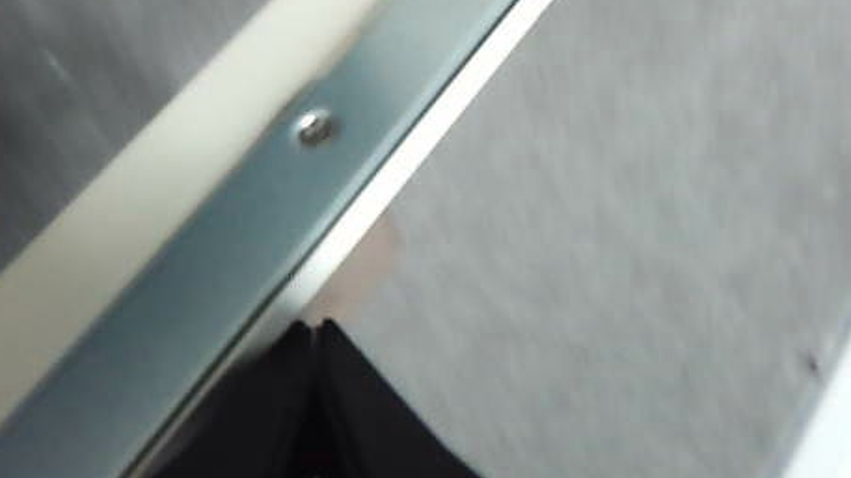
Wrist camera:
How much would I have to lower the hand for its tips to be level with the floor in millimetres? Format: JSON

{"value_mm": 126}

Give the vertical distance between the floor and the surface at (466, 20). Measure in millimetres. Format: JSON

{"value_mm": 135}

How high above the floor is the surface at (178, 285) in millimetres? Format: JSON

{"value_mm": 122}

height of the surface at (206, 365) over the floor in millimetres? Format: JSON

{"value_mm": 133}

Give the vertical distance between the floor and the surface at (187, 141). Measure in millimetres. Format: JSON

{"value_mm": 102}

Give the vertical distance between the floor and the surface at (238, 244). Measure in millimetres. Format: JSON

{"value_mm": 126}

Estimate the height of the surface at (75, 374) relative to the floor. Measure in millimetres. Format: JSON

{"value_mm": 118}

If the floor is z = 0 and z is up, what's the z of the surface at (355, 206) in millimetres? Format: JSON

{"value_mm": 135}

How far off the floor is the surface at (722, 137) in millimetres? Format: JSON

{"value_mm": 0}

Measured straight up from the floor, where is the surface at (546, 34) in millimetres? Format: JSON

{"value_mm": 0}

